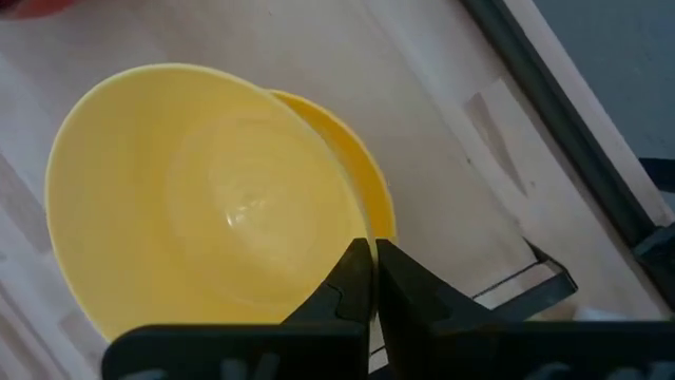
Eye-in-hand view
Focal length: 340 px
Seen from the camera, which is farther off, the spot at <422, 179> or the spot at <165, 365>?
the spot at <422, 179>
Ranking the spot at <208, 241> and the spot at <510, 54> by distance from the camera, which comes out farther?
the spot at <510, 54>
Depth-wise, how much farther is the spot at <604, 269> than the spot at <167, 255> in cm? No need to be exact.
17 centimetres
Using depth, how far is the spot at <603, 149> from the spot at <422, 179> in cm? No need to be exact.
22 centimetres
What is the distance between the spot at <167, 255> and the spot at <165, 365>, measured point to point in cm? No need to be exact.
12 centimetres
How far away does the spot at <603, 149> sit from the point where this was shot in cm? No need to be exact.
29 centimetres
